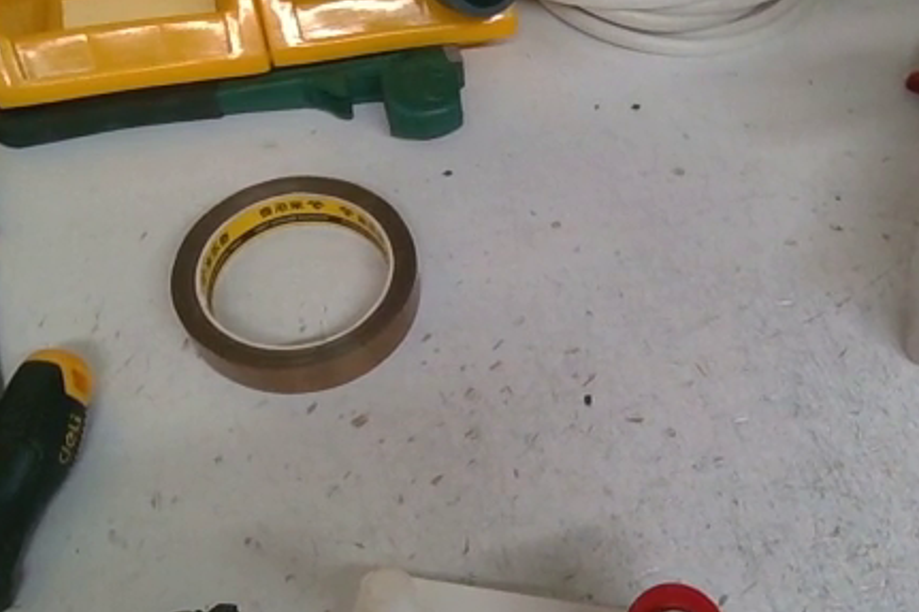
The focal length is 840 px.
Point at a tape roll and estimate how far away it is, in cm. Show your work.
Pixel: (320, 363)
Edges: (171, 284), (418, 284)
Size in the image = 418 - 171 = 247 px
Actual size ≈ 10.0 cm
Distance from the camera = focal length × actual size / size in the image = 840 × 10.0 / 247 = 34.0 cm
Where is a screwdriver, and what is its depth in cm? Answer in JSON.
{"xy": [33, 433], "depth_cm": 29.0}
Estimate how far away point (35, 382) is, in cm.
29.9
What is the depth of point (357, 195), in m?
0.36
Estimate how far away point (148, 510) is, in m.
0.31
